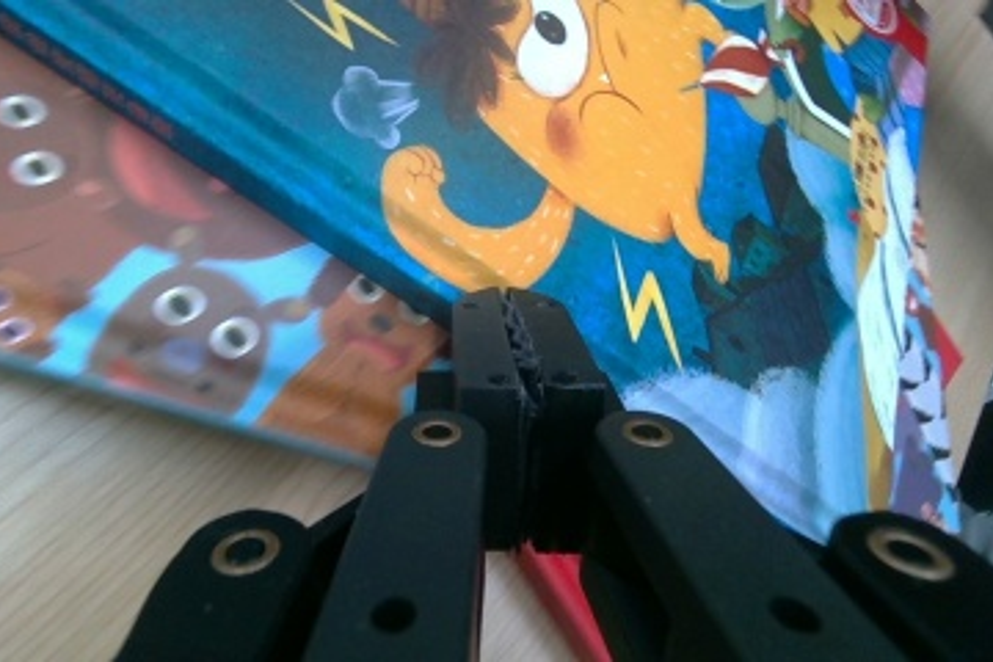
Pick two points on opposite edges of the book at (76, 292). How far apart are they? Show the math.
Real size ~ 4.0 cm
Opposite edges: (26, 369), (169, 152)
Size in pixels = sqrt((169 - 26)**2 + (369 - 152)**2) = 260 px
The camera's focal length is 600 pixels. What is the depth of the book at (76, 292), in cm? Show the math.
Distance = focal length * real size / size in pixels = 600 * 4.0 / 260 = 9.2 cm
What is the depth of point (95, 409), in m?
0.103
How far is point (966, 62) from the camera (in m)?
0.297
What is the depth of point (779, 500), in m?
0.137
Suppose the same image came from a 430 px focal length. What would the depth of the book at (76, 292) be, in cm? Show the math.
Distance = focal length * real size / size in pixels = 430 * 4.0 / 260 = 6.6 cm
